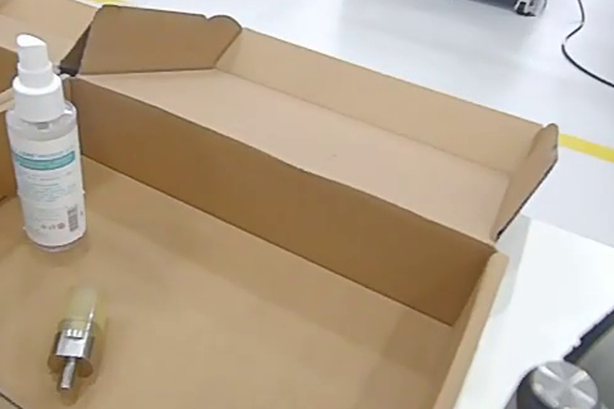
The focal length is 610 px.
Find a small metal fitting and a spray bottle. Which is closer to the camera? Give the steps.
Small metal fitting: at (73, 350), depth ~ 32.6 cm
Spray bottle: at (47, 164), depth ~ 37.3 cm
Compare the depths: 32.6 < 37.3
Closer: small metal fitting
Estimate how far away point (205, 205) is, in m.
0.445
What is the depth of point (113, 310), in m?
0.371
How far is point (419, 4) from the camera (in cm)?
276.3
